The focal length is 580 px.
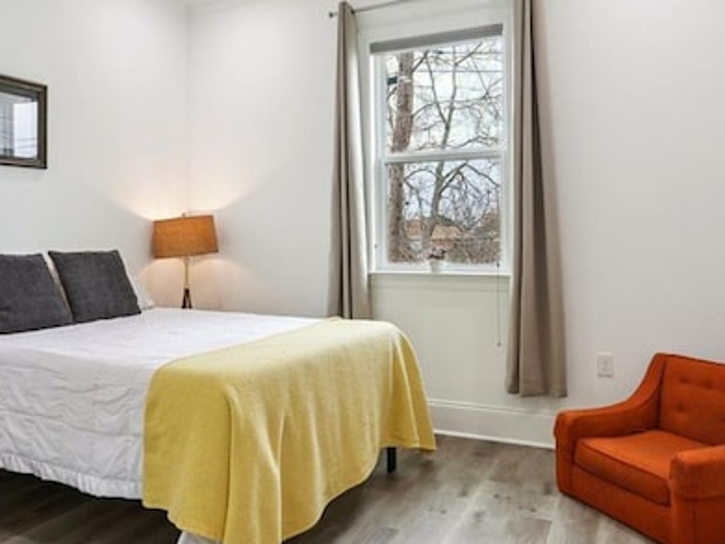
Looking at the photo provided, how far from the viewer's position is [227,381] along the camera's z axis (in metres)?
1.79

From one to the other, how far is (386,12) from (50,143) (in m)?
2.17

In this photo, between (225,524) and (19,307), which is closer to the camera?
(225,524)

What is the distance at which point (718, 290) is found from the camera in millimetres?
2888

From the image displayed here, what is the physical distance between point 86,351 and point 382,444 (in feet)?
4.46

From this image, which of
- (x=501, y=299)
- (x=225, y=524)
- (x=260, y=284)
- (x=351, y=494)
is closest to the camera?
(x=225, y=524)

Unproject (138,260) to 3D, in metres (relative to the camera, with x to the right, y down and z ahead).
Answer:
(-1.52, -0.08, 3.95)

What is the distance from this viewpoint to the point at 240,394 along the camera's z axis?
178cm

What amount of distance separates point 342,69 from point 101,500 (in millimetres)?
2724

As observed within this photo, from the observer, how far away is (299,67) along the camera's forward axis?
3.90m

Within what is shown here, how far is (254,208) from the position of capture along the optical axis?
161 inches

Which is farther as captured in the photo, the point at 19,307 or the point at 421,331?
the point at 421,331

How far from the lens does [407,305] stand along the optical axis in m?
3.65

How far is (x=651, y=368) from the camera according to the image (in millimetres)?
2866

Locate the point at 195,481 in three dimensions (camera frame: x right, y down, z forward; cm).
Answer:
(-50, 63, 176)

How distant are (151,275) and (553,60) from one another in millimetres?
2955

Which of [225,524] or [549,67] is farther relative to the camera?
[549,67]

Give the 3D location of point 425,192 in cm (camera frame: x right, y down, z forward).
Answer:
(41, -51, 369)

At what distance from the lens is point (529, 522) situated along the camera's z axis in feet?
7.86

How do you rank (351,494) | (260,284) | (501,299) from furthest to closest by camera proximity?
(260,284) > (501,299) > (351,494)

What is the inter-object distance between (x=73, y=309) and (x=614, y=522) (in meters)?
2.81

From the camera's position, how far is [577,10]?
313 cm

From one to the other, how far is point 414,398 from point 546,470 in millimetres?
776
